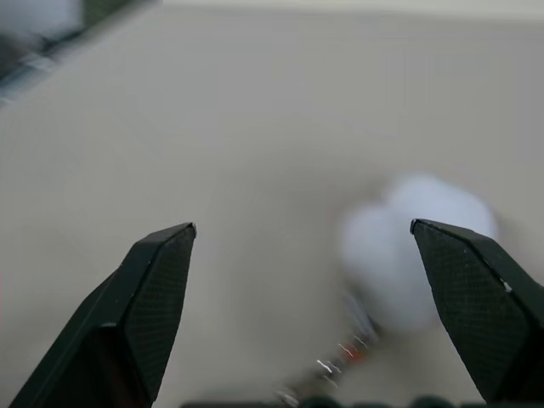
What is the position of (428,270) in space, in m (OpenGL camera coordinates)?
(0.048, -0.020, -0.099)

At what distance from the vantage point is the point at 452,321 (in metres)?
0.08

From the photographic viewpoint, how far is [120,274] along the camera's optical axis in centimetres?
6.9

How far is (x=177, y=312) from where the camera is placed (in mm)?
86

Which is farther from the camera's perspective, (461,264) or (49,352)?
(461,264)

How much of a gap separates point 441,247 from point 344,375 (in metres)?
0.07

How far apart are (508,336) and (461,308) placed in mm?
15

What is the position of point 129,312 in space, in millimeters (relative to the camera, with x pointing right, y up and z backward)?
(-26, -20, -62)

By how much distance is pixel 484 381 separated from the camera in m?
0.07

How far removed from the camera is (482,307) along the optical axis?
71mm

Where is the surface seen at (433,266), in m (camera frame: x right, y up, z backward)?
(0.047, -0.018, -0.095)

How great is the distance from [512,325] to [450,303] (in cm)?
2.1

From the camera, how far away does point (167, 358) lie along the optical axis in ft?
0.25

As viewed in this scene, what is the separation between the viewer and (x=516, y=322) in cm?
6.2

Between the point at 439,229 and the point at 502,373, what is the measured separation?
3.6 centimetres

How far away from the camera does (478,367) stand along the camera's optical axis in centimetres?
7.4

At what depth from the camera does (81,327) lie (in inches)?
2.33

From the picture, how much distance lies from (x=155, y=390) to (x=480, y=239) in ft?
0.27

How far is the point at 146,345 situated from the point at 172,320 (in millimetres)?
15
